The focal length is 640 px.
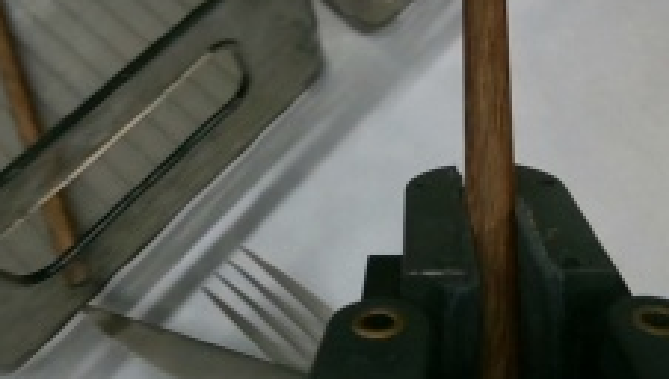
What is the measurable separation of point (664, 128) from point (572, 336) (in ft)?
0.573

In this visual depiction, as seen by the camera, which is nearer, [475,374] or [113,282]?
[475,374]

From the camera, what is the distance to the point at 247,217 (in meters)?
0.224

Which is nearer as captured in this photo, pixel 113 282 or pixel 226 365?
pixel 226 365

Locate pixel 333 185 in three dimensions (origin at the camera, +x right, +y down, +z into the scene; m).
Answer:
(0.000, -0.002, 0.224)

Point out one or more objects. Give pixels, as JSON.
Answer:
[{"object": "brown chopstick", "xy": [483, 116]}]

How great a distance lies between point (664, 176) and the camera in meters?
0.211

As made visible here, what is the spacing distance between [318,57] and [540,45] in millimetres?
83

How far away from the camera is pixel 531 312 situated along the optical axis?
0.265 ft

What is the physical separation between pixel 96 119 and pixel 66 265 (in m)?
0.054

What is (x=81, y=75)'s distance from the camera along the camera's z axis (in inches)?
9.71

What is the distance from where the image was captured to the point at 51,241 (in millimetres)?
226

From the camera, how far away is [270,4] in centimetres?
18.1

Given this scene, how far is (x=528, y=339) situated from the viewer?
8.1cm

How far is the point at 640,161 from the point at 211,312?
155 mm

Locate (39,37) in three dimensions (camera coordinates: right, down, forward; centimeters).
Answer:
(-10.8, -5.7, 25.4)

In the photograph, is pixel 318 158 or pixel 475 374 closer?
pixel 475 374

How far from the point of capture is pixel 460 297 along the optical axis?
76 millimetres
